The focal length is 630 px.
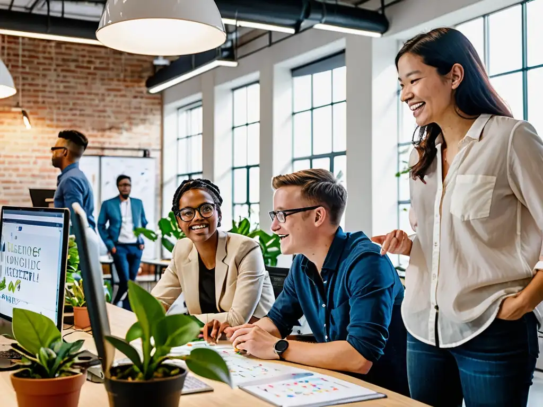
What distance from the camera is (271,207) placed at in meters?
7.64

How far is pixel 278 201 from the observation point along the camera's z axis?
212 cm

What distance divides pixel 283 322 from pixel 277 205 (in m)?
0.43

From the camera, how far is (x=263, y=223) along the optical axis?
8.02 meters

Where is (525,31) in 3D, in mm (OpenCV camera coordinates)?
(2095, -1425, 5172)

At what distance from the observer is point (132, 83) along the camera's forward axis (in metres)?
10.5

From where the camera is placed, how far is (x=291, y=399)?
1.42 meters

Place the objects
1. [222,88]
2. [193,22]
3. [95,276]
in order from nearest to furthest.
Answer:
[95,276] → [193,22] → [222,88]

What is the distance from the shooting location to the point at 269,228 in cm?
788

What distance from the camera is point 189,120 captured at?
1070 centimetres

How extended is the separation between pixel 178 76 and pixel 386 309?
6.65 meters

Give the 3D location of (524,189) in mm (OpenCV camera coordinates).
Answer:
(618, -33, 1531)

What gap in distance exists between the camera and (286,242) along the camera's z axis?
2100mm

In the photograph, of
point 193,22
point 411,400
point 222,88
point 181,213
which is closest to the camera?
point 411,400

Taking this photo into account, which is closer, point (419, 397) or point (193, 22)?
point (419, 397)

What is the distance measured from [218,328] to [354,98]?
4731mm

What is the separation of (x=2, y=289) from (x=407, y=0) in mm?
5158

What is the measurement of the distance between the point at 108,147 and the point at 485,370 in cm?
937

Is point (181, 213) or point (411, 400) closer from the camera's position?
point (411, 400)

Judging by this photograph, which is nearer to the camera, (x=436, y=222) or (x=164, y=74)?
(x=436, y=222)

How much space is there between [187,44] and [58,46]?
8329 mm

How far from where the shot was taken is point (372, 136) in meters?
6.22

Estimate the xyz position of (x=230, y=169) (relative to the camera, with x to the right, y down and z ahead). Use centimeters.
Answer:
(-62, -51, 941)
